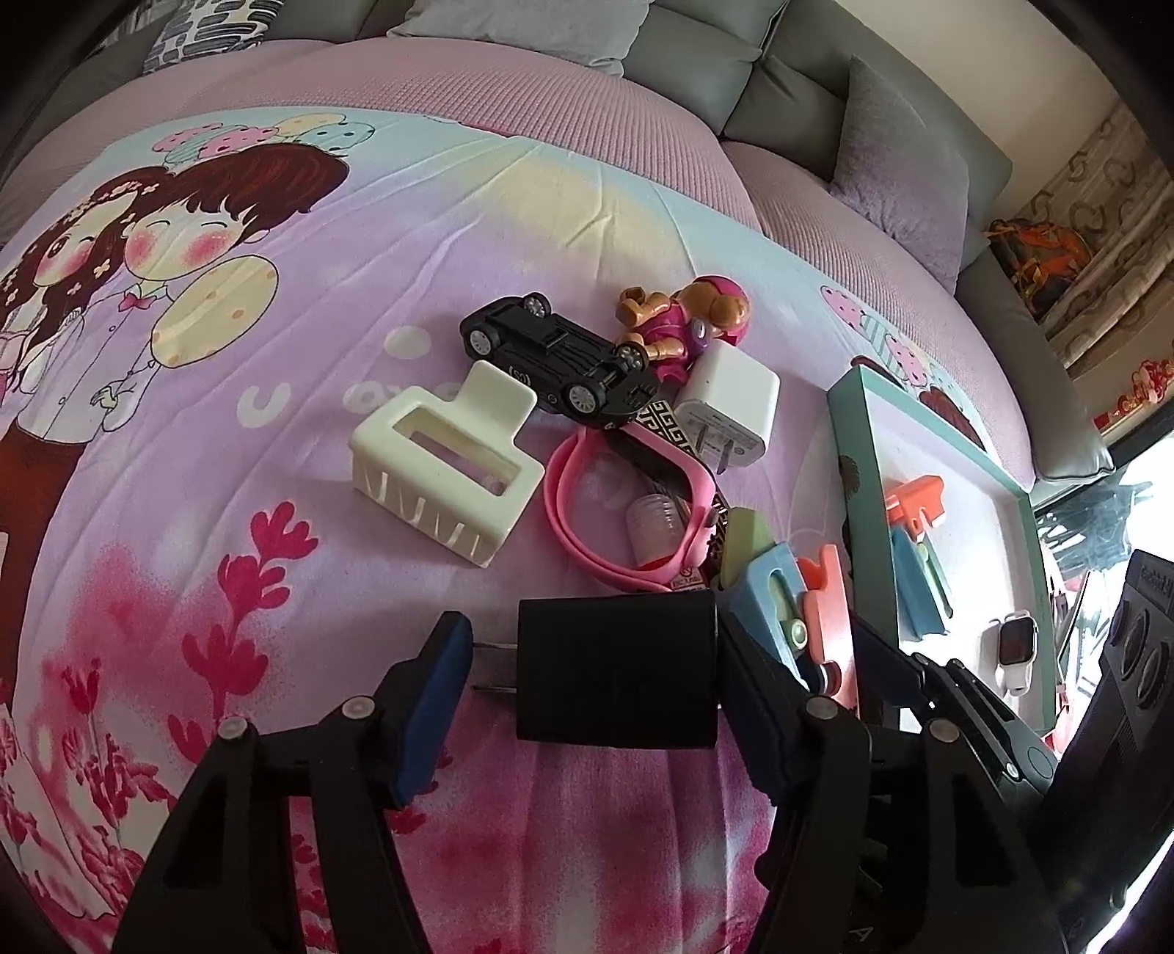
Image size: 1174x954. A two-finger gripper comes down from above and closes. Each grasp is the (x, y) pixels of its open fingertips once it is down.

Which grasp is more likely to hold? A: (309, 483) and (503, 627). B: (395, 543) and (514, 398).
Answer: B

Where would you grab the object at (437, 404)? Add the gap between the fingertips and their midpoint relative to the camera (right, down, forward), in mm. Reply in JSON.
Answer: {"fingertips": [[370, 409], [559, 521]], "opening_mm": 73, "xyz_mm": [-39, -13, 137]}

